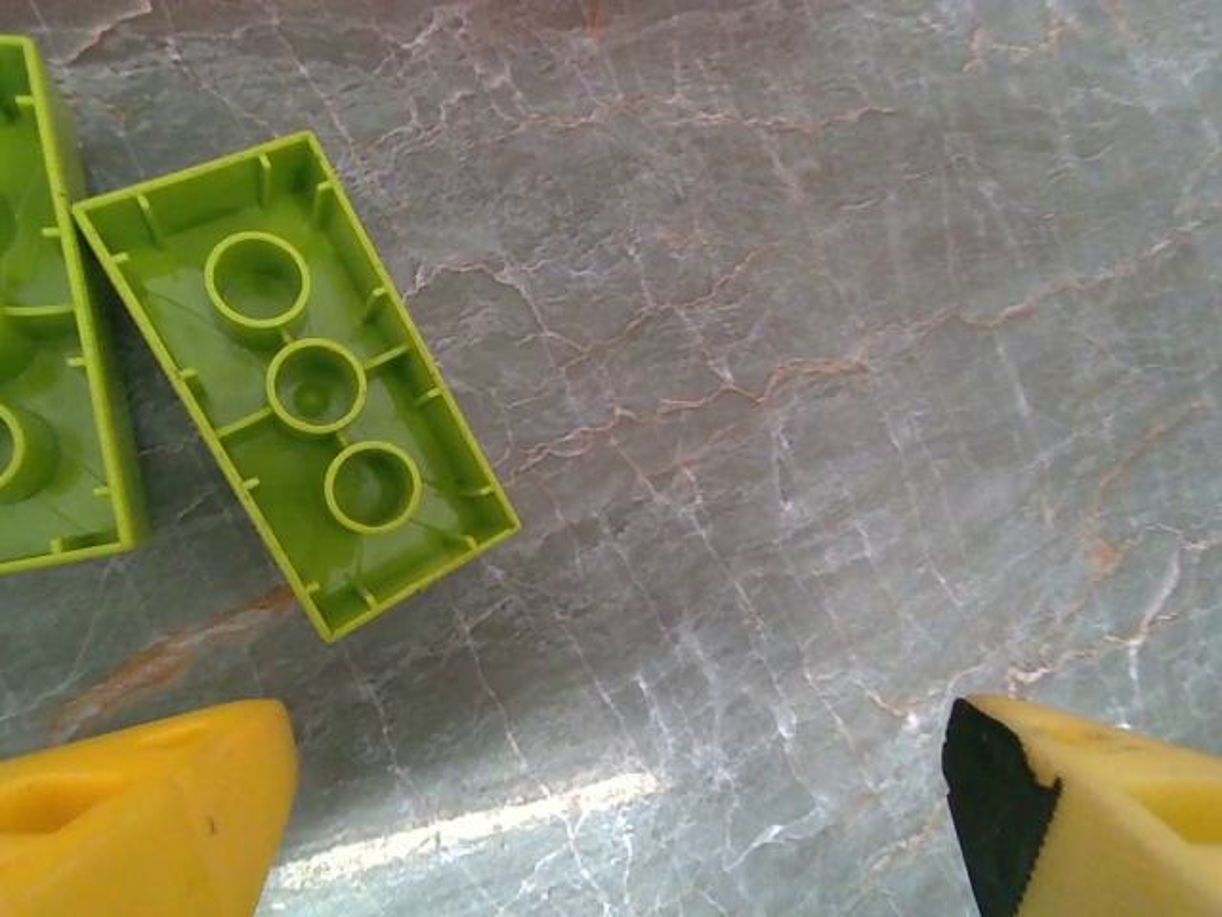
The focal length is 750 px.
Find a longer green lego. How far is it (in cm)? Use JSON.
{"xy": [239, 258], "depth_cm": 10.4}
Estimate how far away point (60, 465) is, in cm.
10.1
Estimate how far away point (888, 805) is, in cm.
16.7
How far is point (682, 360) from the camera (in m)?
0.151
